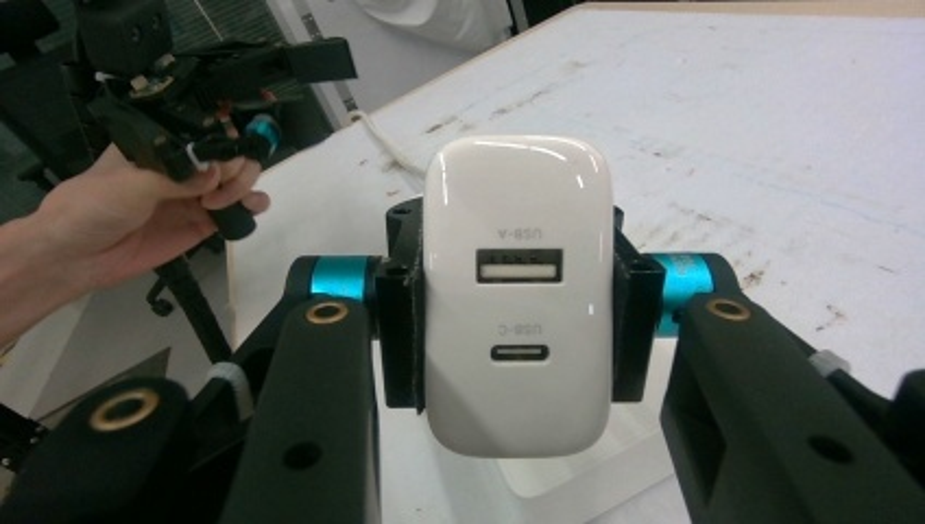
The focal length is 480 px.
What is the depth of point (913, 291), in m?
0.18
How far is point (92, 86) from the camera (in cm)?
24.3
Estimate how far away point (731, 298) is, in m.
0.08
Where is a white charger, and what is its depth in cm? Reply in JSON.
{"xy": [515, 293], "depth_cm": 8.3}
